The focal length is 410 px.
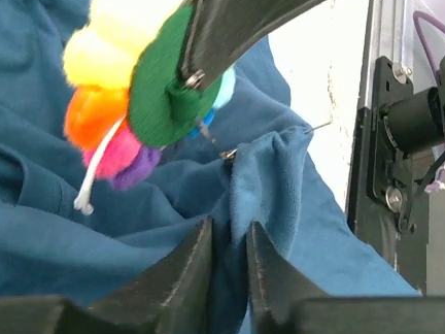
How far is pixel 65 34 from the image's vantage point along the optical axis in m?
0.256

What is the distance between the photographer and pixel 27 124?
0.743 ft

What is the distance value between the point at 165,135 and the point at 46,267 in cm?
10.7

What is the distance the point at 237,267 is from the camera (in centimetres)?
13.1

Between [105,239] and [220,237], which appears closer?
[220,237]

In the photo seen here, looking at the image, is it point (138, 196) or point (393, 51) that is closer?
point (138, 196)

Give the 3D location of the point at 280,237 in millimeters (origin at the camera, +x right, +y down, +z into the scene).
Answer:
(23, 28, 156)

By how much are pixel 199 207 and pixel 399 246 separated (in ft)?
0.917

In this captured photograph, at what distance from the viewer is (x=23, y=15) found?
0.247 m

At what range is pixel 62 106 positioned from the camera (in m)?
0.241

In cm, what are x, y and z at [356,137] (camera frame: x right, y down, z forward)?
(14.6, -3.2, 43.4)

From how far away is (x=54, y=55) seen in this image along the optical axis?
244mm

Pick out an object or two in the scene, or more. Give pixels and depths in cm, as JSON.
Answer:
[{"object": "brooch", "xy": [137, 60], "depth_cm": 9.5}]

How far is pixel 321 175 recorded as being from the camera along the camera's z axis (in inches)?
14.71

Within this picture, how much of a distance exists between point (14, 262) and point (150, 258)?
2.45 inches

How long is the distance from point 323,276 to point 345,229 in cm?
5.4

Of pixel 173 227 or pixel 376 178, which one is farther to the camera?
pixel 376 178

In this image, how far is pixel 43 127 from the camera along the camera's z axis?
236 millimetres
